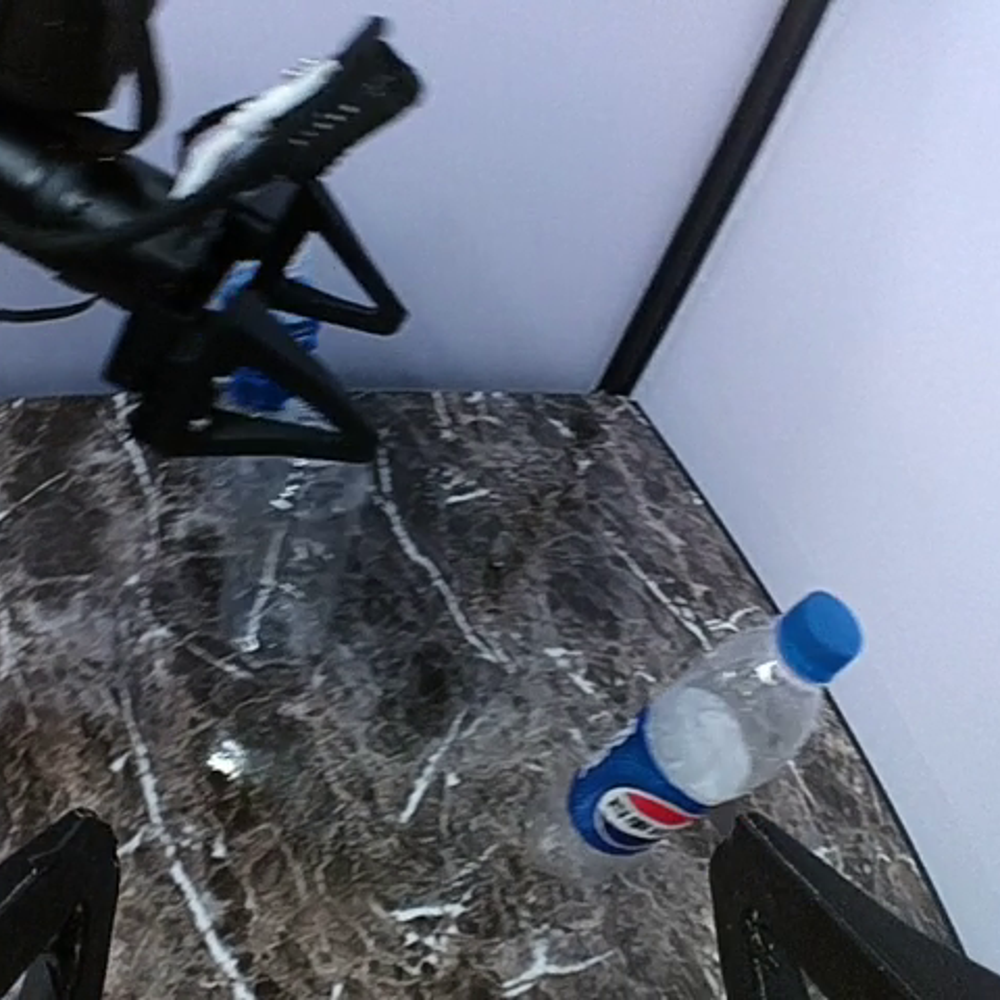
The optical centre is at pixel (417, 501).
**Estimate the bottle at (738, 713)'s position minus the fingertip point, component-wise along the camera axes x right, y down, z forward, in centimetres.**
(12.2, 2.8, 15.0)

